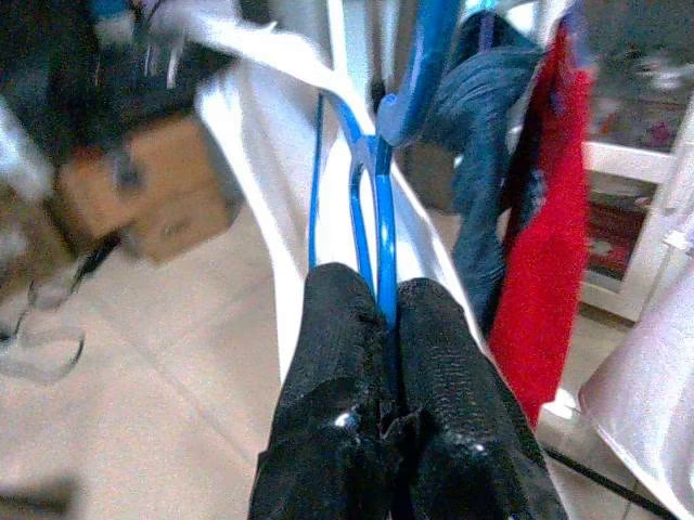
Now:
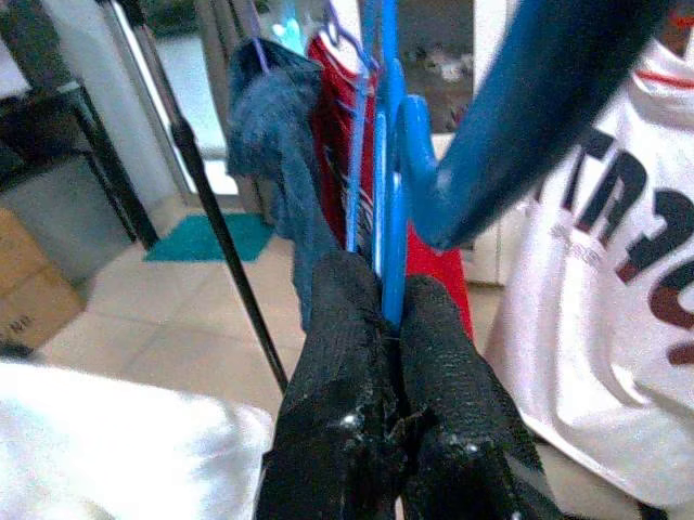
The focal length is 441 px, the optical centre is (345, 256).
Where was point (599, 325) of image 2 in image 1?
out of view
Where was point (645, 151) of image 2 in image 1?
out of view
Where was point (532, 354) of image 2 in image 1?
[669, 409]
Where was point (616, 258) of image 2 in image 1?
out of view
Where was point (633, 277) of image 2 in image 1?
out of view
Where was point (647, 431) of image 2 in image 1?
out of view
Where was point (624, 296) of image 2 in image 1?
out of view
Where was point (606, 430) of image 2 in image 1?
out of view
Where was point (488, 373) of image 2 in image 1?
on the gripper
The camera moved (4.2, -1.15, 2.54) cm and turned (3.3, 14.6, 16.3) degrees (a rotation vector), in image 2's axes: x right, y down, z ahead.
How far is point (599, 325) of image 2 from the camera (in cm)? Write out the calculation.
In image 1: out of view, so can't triangulate
Estimated depth ≈ 53.4 cm
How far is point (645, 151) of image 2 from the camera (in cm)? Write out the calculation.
In image 1: out of view, so can't triangulate
Estimated depth ≈ 42.9 cm
